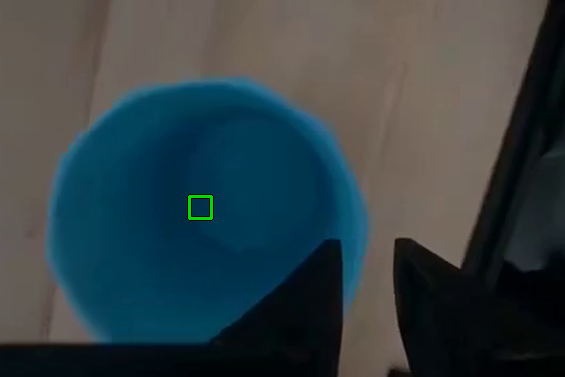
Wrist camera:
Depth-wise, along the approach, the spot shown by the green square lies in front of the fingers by 96 millimetres.
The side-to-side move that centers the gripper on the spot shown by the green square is 73 millimetres to the left.
